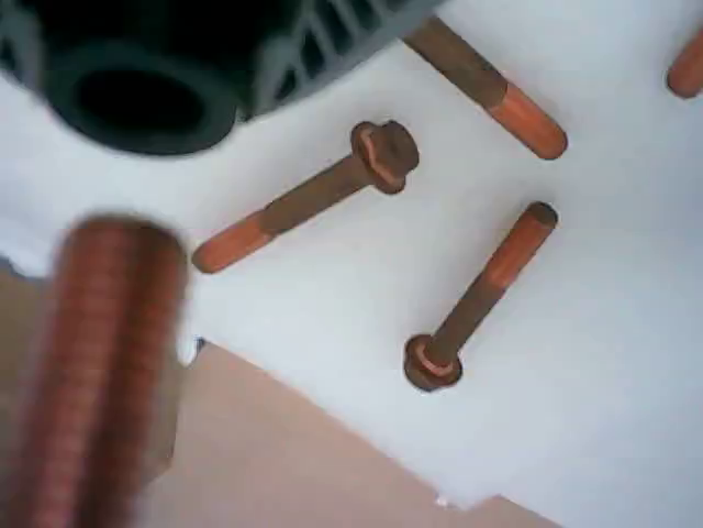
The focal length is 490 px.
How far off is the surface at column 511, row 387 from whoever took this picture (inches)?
About 10.6 inches from the camera.

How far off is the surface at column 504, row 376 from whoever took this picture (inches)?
About 10.5 inches from the camera.

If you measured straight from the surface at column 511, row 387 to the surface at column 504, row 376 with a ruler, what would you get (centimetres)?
Roughly 0.8 centimetres in a straight line.

